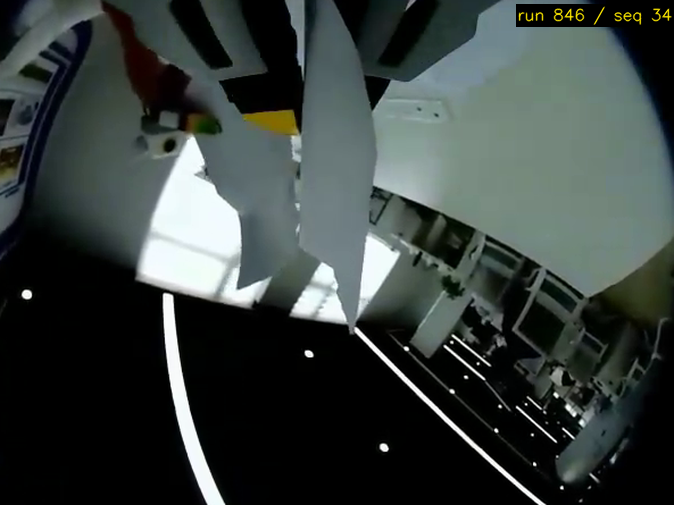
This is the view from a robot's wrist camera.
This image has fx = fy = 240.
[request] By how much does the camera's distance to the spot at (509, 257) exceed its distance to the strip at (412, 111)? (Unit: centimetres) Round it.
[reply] 141 centimetres
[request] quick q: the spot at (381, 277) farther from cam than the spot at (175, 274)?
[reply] yep
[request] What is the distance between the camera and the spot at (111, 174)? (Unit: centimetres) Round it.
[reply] 149 centimetres
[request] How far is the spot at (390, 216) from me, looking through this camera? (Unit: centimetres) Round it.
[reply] 401 centimetres
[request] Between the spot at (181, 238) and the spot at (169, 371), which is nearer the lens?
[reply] the spot at (169, 371)
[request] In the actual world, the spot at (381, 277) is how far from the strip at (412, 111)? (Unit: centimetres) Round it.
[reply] 450 centimetres
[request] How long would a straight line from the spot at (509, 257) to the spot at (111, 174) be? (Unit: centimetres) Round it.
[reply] 392 centimetres
